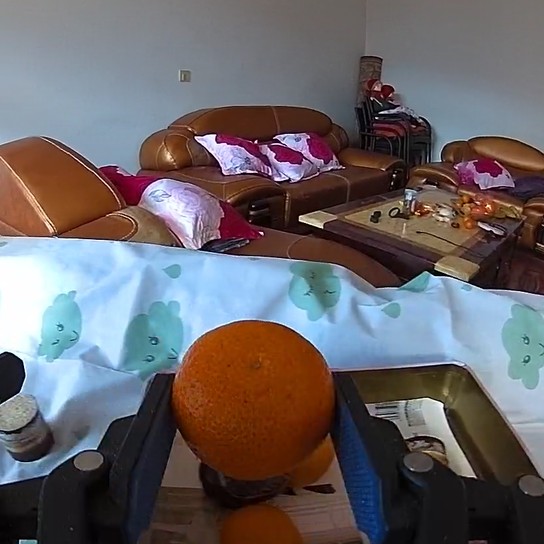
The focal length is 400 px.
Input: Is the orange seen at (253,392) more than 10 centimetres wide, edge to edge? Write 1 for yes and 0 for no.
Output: 0
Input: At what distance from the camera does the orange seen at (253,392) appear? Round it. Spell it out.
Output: Ten centimetres
